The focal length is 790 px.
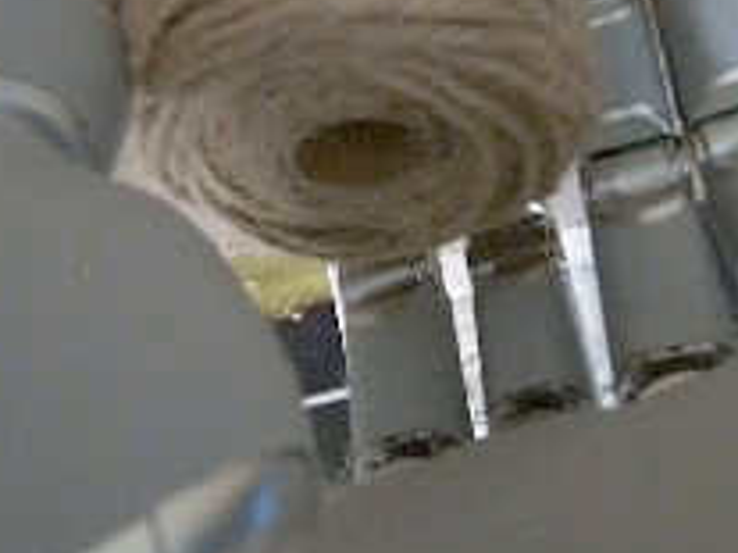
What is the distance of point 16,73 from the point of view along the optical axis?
0.079 meters

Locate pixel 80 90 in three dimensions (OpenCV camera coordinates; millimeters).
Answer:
(-30, -18, 82)

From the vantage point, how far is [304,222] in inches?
4.31

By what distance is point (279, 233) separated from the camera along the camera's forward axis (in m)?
0.112

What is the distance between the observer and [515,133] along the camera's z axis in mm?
94

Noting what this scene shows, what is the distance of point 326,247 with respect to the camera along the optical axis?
11.4 centimetres

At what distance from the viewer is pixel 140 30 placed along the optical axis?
89 mm

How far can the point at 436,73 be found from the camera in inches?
3.41

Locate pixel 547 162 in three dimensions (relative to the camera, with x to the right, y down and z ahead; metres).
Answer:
(0.022, -0.013, 0.098)

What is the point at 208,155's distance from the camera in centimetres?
9.8

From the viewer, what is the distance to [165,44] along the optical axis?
0.088m

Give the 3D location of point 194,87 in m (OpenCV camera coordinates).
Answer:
(-0.020, -0.020, 0.090)
